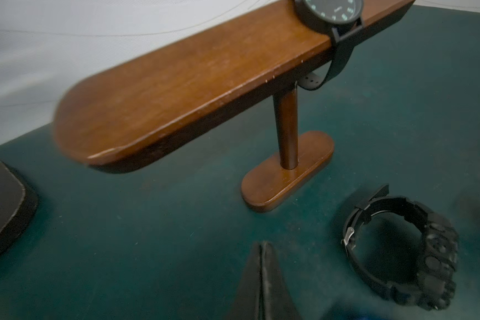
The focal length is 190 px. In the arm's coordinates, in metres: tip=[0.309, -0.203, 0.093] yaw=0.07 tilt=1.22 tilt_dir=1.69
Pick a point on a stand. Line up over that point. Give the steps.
Stand: pixel (200, 75)
Where the gripper would land: (275, 283)
Offset right in the picture ≈ -0.020 m
Offset up in the picture ≈ 0.057 m
Picture right, in the arm's axes = (cos(yaw), sin(yaw)) = (cos(0.07), sin(0.07)) = (0.998, 0.070)
Picture up, in the arm's axes = (-sin(yaw), cos(yaw)) = (-0.070, 0.998)
Move = offset right × picture right + offset up × picture up = -0.020 × (0.998, 0.070) + 0.057 × (-0.070, 0.998) = (-0.024, 0.055) m
Target = tip + move = (0.309, -0.203) + (-0.024, 0.055) = (0.285, -0.148) m
Length of the move = √((-0.024)² + 0.055²) = 0.060 m
Lined up before moving (within 0.02 m)? 0.060 ≥ 0.02, so no
